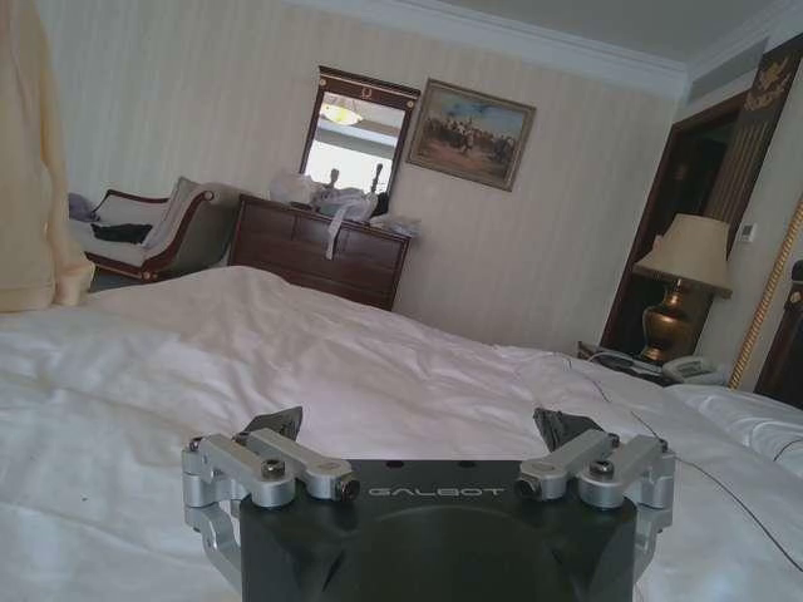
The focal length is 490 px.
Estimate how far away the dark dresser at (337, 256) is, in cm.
328.7
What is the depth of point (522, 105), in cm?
351.1
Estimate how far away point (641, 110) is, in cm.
346.4
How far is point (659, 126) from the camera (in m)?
3.468
